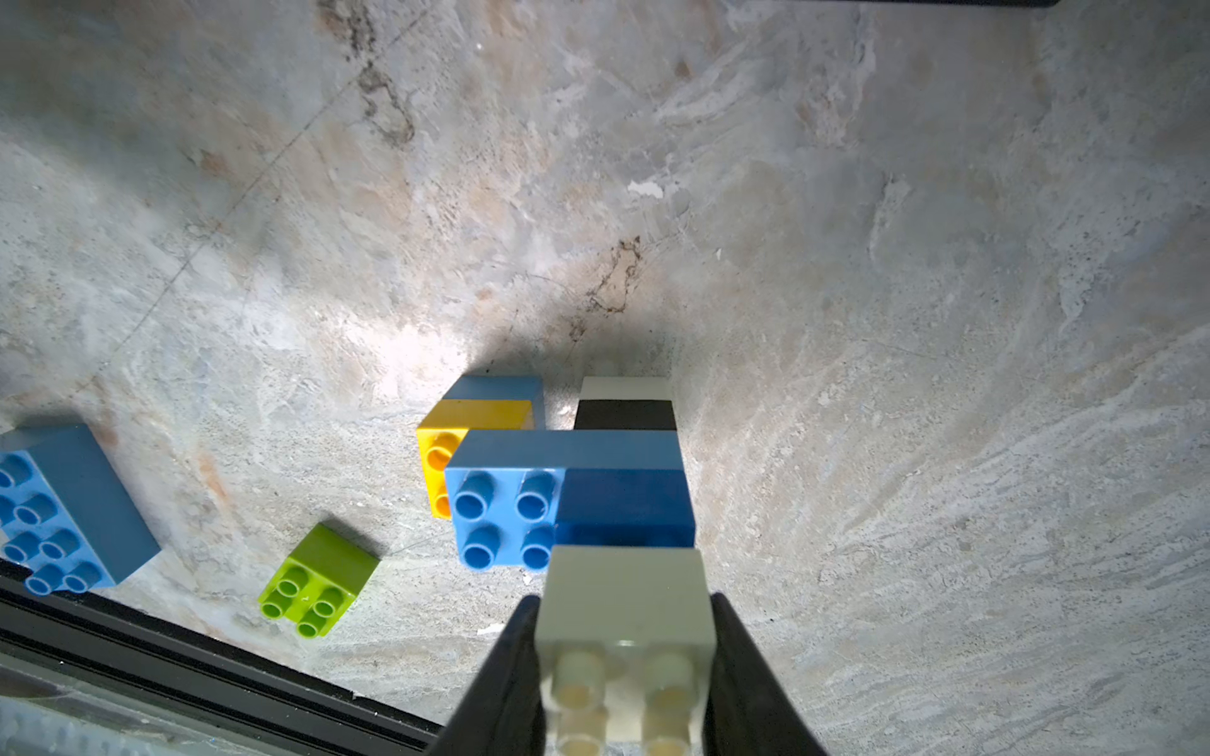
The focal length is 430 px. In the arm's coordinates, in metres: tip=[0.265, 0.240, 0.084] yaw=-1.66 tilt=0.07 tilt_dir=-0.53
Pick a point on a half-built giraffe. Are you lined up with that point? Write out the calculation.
Half-built giraffe: pixel (563, 484)
Going straight down, the gripper lands at: (619, 615)
Error right in the image ≈ -0.013 m
Error up in the image ≈ 0.020 m
Image right, in the arm's axes = (cos(yaw), sin(yaw)) = (cos(-1.66), sin(-1.66)) = (-0.089, -0.996)
Image up, in the arm's axes = (-sin(yaw), cos(yaw)) = (0.996, -0.089)
Move = error right × image right + error up × image up = -0.013 × (-0.089, -0.996) + 0.020 × (0.996, -0.089) = (0.021, 0.011) m
Target = tip + move = (0.265, 0.240) + (0.021, 0.011) = (0.286, 0.251) m
Length of the move = √(0.021² + 0.011²) = 0.024 m
Lined up (within 0.02 m)? 0.024 ≥ 0.02, so no
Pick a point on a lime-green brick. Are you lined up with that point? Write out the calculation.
Lime-green brick: pixel (317, 583)
Going straight down, the gripper lands at: (619, 615)
Error right in the image ≈ -0.128 m
Error up in the image ≈ -0.067 m (measured parallel to the ground, though from here the point appears above the landing spot)
Image right, in the arm's axes = (cos(yaw), sin(yaw)) = (cos(-1.66), sin(-1.66)) = (-0.089, -0.996)
Image up, in the arm's axes = (-sin(yaw), cos(yaw)) = (0.996, -0.089)
Move = error right × image right + error up × image up = -0.128 × (-0.089, -0.996) + (-0.067) × (0.996, -0.089) = (-0.055, 0.133) m
Target = tip + move = (0.265, 0.240) + (-0.055, 0.133) = (0.210, 0.373) m
Length of the move = √((-0.055)² + 0.133²) = 0.144 m
Lined up (within 0.02 m)? 0.144 ≥ 0.02, so no
